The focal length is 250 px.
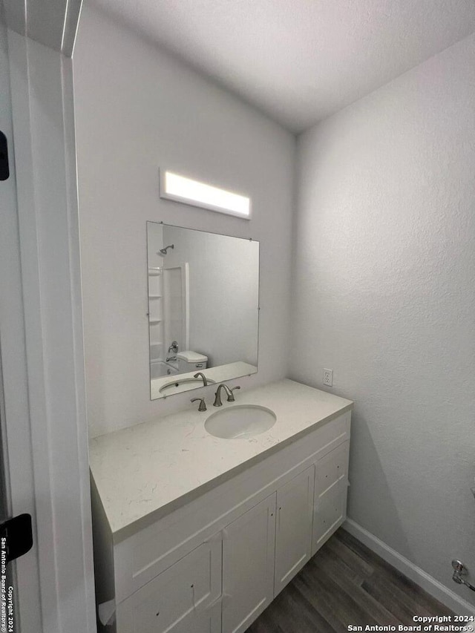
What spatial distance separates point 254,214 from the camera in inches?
65.3

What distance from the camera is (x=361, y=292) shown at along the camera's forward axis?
4.95 ft

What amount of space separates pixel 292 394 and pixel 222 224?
45.8 inches

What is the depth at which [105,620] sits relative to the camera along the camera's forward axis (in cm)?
80

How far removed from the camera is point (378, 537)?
4.90 ft

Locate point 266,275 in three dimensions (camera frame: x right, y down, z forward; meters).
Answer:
(0.20, -0.28, 1.77)

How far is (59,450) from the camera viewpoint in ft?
1.75

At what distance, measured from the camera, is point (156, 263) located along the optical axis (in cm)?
128

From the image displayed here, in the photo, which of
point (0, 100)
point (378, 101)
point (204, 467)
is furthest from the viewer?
point (378, 101)

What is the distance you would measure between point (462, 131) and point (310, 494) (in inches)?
74.1

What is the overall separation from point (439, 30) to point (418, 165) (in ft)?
1.67

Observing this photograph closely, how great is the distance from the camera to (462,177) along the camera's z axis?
1.15m

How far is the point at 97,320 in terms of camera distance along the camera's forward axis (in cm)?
114

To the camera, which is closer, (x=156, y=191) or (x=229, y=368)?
(x=156, y=191)

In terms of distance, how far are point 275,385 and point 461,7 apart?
1992 millimetres

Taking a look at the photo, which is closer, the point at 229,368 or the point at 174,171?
the point at 174,171

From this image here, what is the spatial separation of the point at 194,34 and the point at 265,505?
2.12 meters

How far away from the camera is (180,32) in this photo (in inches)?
45.1

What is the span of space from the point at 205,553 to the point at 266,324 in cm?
123

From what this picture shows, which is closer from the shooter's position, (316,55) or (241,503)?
(241,503)

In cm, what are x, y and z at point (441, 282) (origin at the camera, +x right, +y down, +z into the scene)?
(98, -16, 122)

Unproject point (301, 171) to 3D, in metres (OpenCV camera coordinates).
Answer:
(0.46, -1.04, 1.81)

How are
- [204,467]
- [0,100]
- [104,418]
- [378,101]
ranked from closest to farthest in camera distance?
[0,100] → [204,467] → [104,418] → [378,101]
